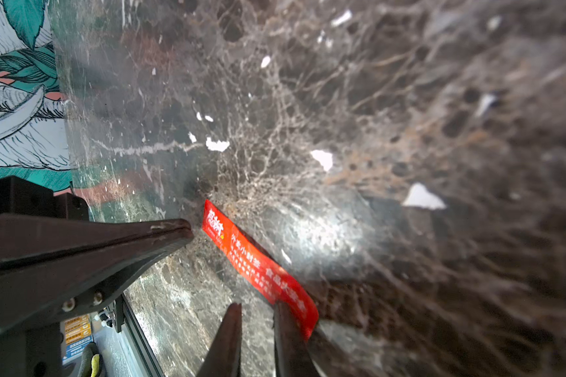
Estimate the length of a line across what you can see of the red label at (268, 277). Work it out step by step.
True span ≈ 7.6 cm
Edge pixels: (203, 211), (315, 325)
Apparent span = sqrt((315 - 203)^2 + (325 - 211)^2) = 160 px
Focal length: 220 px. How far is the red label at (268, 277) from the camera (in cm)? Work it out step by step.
Depth = focal length * true span / apparent span = 220 * 7.6 / 160 = 10.4 cm
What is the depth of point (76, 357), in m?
0.643
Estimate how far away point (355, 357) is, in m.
0.074
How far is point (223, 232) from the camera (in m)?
0.117
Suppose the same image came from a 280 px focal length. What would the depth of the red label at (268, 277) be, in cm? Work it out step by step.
Depth = focal length * true span / apparent span = 280 * 7.6 / 160 = 13.3 cm
